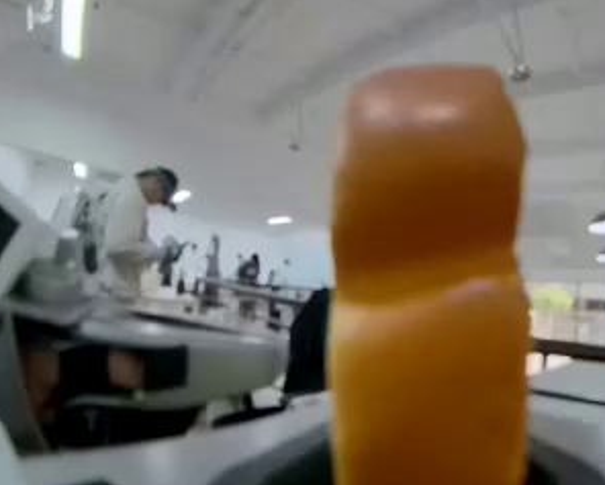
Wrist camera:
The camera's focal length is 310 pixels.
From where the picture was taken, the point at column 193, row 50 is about 3.22 metres away.
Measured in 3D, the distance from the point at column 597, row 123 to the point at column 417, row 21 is 2.66 metres.
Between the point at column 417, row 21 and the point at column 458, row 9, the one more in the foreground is the point at column 458, row 9.
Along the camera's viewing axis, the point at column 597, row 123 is 2.53 metres out.
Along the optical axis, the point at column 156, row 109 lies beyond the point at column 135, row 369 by 4.26 metres.
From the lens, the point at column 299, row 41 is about 2.99 metres away.
